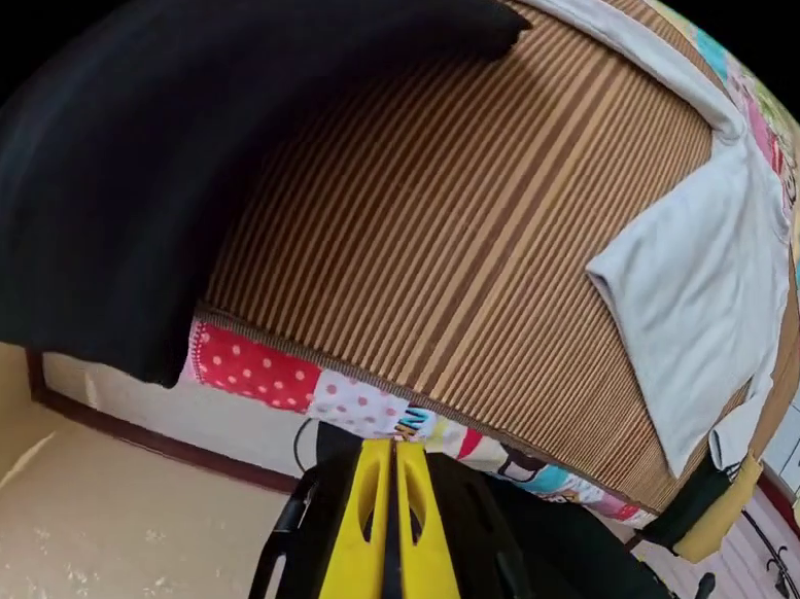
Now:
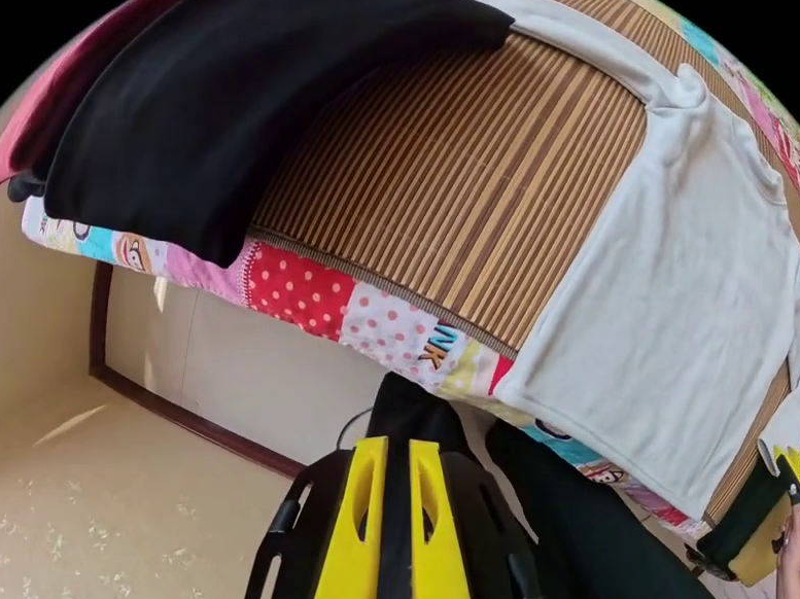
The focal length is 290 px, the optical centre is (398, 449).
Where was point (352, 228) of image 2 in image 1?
[313, 308]
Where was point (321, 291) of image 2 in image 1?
[284, 379]
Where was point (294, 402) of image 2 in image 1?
[246, 408]
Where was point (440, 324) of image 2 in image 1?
[410, 407]
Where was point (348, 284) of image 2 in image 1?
[313, 372]
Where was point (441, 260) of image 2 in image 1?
[413, 343]
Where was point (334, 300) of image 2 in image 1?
[298, 387]
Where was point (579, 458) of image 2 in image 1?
[535, 488]
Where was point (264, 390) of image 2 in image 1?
[213, 398]
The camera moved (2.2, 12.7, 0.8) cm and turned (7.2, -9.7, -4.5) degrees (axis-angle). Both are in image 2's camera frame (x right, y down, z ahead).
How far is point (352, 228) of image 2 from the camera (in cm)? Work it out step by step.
In image 1: (313, 308)
Lens distortion: too large to triangulate
Depth ~ 24.2 cm
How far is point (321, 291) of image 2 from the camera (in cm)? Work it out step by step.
In image 1: (284, 379)
Lens distortion: too large to triangulate
Depth ~ 27.6 cm
